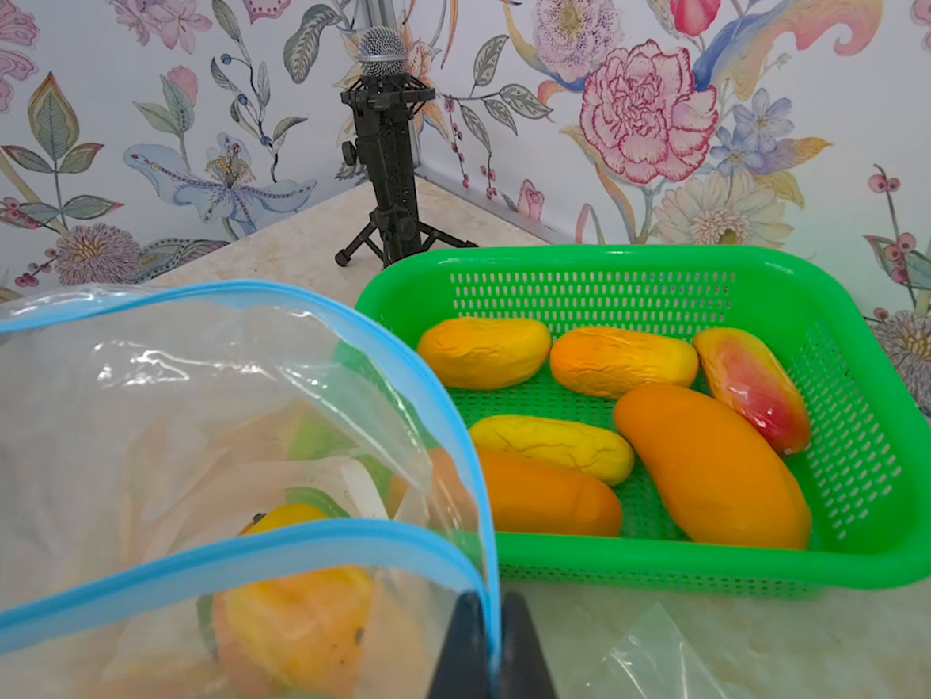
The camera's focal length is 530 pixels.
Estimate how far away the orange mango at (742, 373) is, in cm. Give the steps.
Physical span: about 10.8 cm
Edges: (711, 328), (797, 452)
Apparent span = sqrt((797 - 711)^2 + (452 - 328)^2) = 151 px
Distance from the camera = focal length * physical span / apparent span = 530 * 10.8 / 151 = 37.9 cm
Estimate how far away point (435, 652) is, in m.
0.128
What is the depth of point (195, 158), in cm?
70.2
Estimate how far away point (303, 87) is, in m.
0.753
